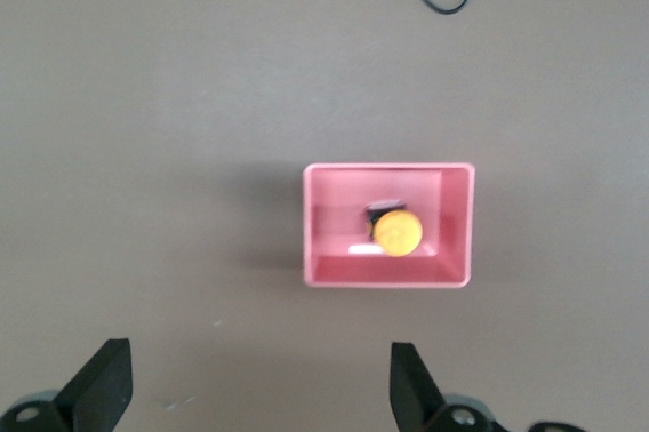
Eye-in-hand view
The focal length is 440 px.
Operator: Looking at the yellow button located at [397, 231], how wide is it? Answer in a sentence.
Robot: Side to side, the width of the yellow button located at [397, 231] is about 3.9 centimetres.
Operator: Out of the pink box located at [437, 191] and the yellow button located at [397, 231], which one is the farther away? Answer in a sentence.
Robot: Ranking the pink box located at [437, 191] and the yellow button located at [397, 231] by depth, the farther comes out as the pink box.
